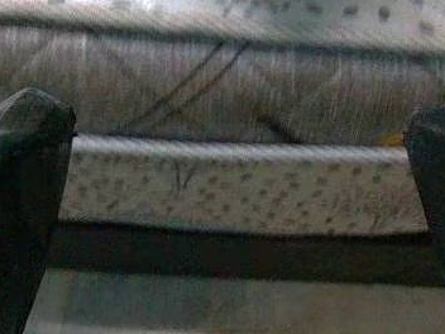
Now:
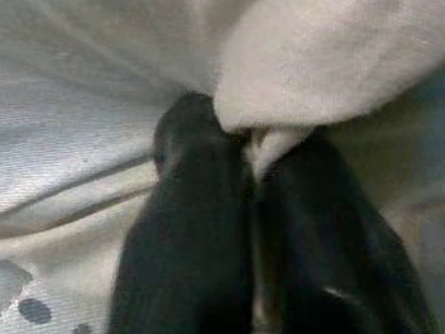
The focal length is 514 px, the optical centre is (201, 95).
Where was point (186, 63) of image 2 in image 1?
out of view
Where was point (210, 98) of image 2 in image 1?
out of view
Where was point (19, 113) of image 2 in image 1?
out of view
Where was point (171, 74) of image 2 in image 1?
out of view
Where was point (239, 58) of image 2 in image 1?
out of view
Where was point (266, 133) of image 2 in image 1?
out of view
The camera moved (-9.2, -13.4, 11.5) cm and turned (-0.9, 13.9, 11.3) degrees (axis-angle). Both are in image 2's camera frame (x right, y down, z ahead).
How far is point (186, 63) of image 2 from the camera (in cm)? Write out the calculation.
Match in image 1: out of view, so can't triangulate
Depth by eye ≈ 8.1 cm
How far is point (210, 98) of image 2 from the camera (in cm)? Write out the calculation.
Match in image 1: out of view, so can't triangulate
Depth by eye ≈ 8.3 cm
